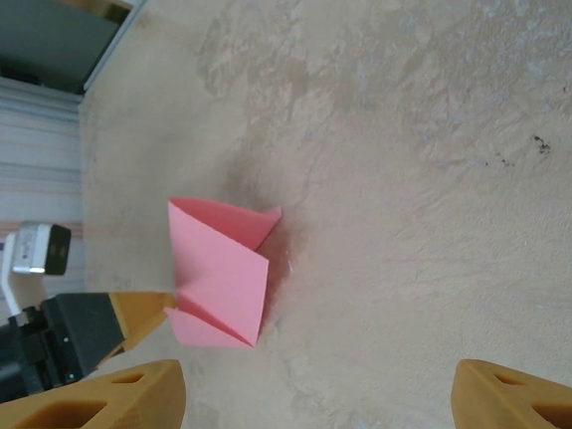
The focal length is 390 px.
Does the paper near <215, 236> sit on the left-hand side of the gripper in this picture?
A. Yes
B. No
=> A
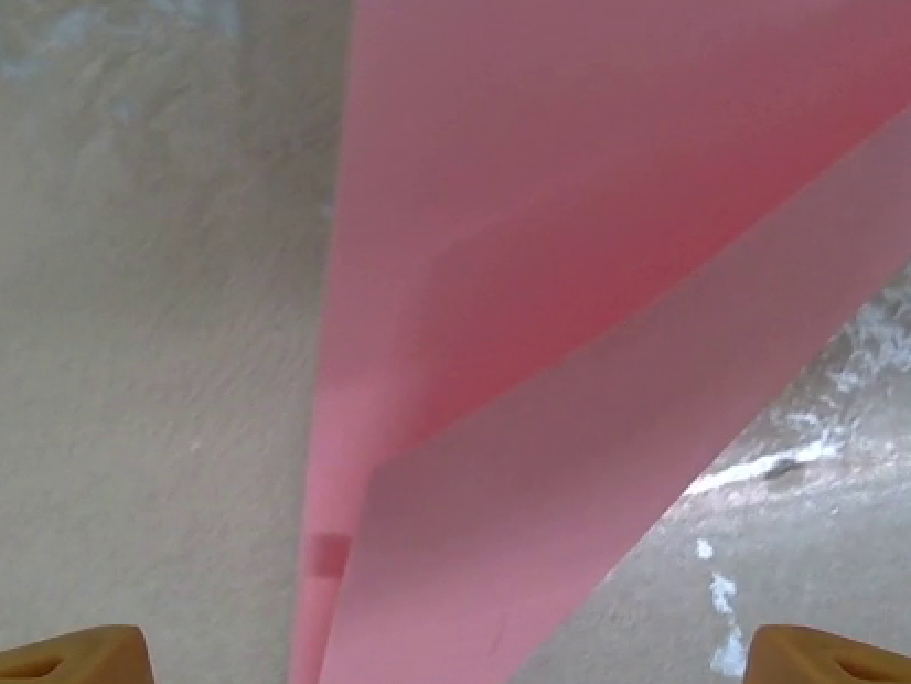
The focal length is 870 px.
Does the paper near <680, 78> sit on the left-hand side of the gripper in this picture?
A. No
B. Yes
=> A
